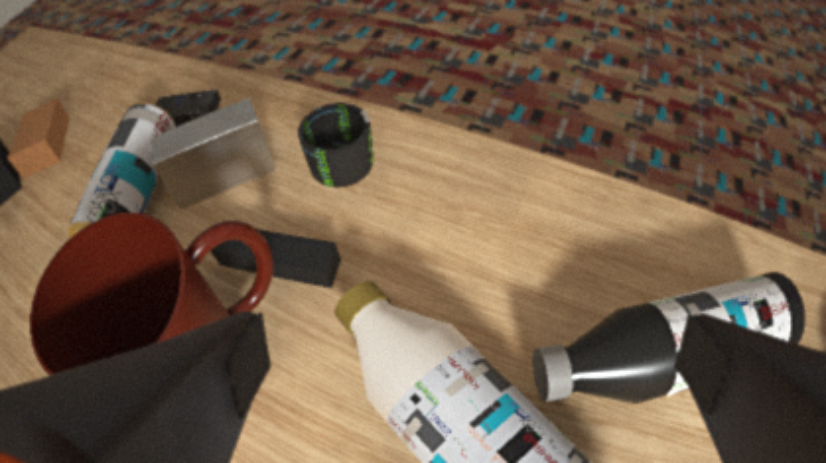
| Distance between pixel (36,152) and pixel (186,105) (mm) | 176 mm |
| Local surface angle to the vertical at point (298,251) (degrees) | 90 deg |
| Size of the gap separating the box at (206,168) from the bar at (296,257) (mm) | 49 mm |
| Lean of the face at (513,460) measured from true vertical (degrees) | 87 deg |
